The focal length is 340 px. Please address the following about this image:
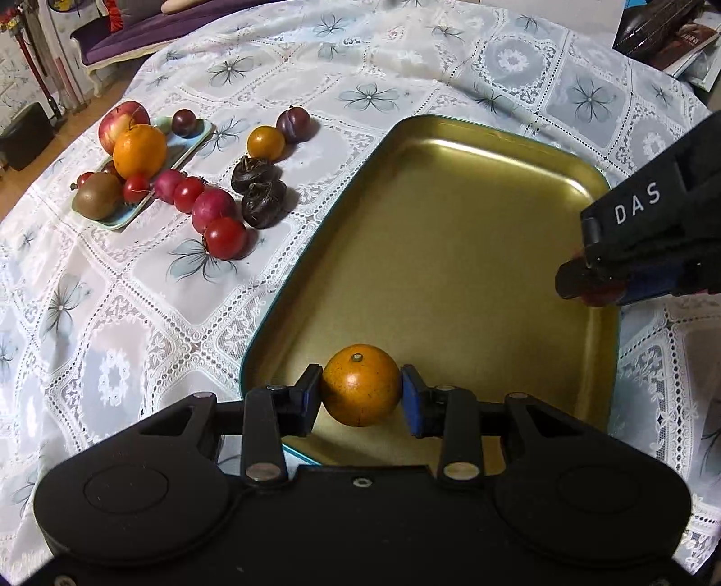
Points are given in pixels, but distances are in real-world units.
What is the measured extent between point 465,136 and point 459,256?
13.7 cm

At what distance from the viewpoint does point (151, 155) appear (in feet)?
0.973

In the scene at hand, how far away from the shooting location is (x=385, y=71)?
0.404 metres

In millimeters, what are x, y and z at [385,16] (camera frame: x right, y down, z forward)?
(39, -514, 462)

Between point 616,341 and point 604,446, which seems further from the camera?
point 616,341

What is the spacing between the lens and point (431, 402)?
0.343 ft

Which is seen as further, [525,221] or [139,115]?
[139,115]

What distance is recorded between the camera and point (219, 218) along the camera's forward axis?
24.6 cm

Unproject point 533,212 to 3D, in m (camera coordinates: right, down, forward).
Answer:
(0.149, -0.073, 0.264)

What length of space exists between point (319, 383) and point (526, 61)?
1.670ft

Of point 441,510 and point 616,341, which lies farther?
point 616,341

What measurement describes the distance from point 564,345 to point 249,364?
0.207 meters

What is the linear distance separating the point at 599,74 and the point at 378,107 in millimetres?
354

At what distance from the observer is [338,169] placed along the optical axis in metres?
0.292

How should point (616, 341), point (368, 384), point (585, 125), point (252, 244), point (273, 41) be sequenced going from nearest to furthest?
point (368, 384), point (616, 341), point (252, 244), point (585, 125), point (273, 41)

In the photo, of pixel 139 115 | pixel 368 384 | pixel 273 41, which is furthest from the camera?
pixel 273 41

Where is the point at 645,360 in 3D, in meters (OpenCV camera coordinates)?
(0.196, 0.046, 0.171)

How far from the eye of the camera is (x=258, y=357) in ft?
0.616

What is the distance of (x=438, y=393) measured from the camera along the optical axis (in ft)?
0.345

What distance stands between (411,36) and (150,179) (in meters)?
0.419

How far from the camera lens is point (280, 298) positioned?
19.7 cm

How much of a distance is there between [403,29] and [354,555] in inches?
23.52

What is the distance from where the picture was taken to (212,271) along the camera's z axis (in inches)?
9.55
